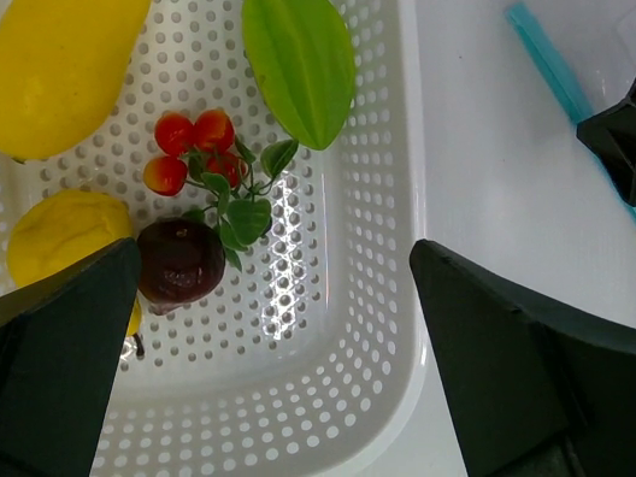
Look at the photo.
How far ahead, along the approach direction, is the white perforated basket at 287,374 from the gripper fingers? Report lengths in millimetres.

27

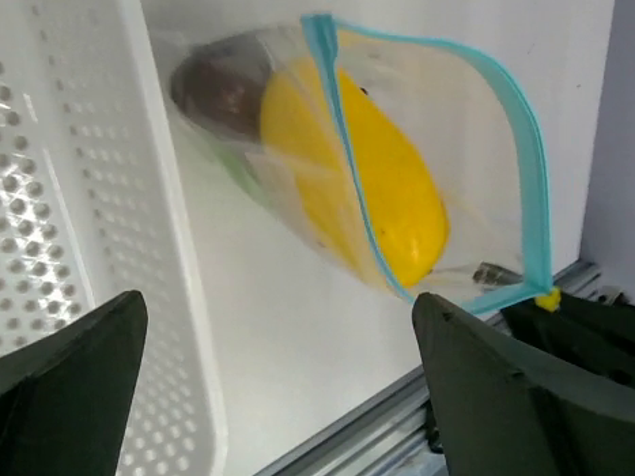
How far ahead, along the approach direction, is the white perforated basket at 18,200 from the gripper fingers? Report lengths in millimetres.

100

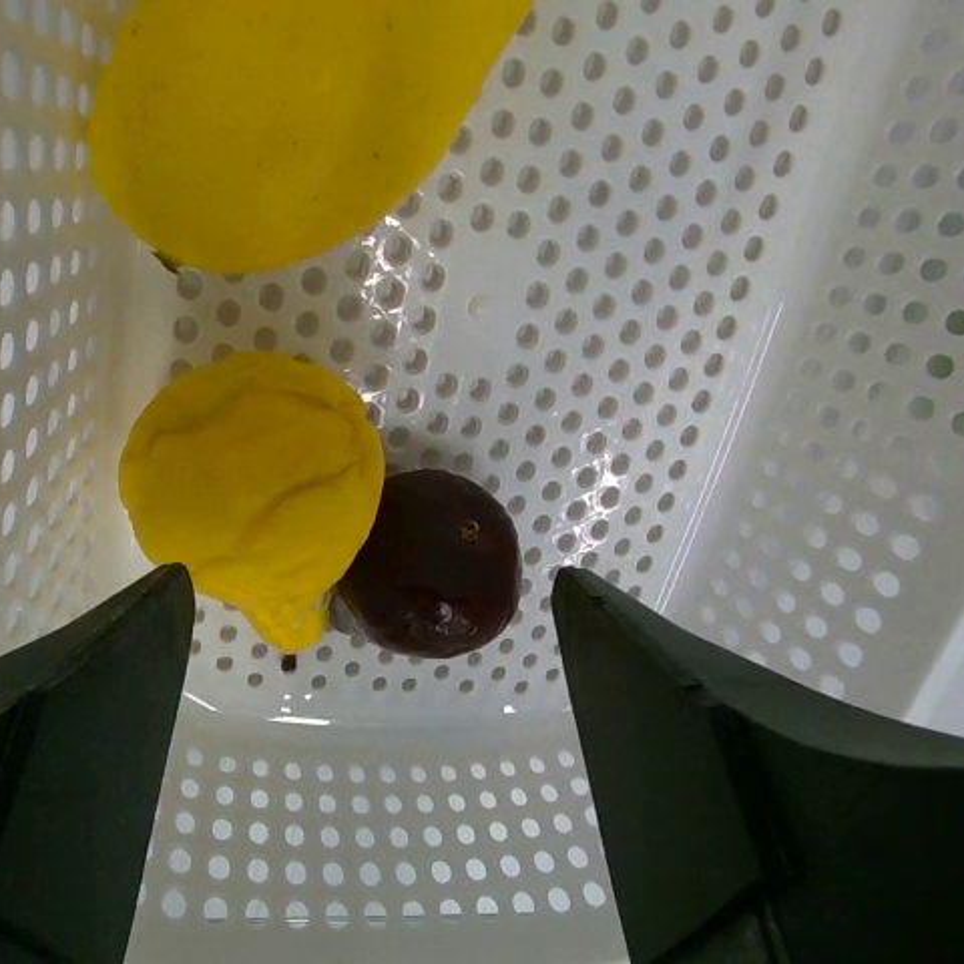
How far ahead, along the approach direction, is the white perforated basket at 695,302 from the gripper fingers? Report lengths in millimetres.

113

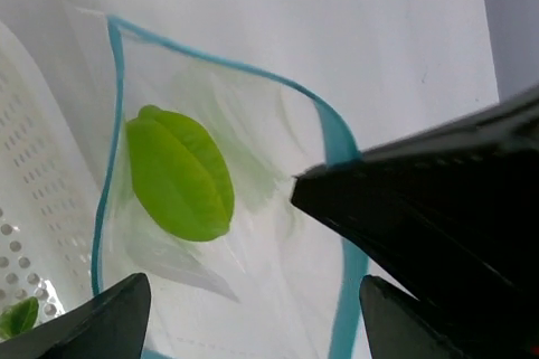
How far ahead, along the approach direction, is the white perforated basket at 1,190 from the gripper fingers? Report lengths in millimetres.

109

